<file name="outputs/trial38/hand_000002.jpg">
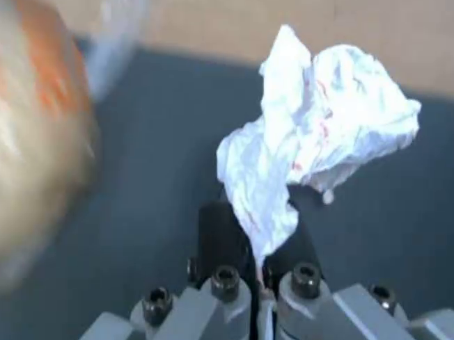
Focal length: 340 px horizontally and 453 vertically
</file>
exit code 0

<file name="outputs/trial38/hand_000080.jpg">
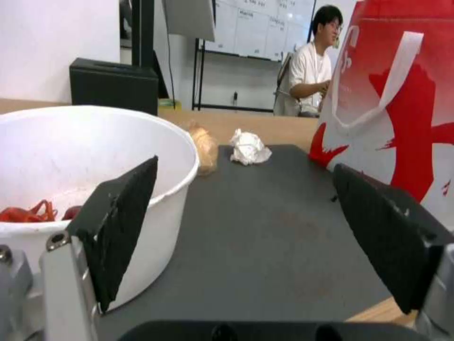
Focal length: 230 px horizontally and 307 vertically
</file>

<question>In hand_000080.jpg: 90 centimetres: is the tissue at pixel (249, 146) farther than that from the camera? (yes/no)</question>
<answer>No</answer>
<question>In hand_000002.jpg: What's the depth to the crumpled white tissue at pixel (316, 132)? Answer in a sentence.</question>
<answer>From the look of it, the crumpled white tissue at pixel (316, 132) is 11.8 centimetres from the camera.</answer>
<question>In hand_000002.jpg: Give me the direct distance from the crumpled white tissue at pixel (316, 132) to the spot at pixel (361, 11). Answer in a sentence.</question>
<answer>The distance separating the crumpled white tissue at pixel (316, 132) and the spot at pixel (361, 11) is roughly 12.6 centimetres.</answer>
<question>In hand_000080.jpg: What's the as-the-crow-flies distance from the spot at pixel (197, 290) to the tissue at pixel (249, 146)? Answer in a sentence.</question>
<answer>The spot at pixel (197, 290) and the tissue at pixel (249, 146) sit about 30.5 centimetres from each other.</answer>
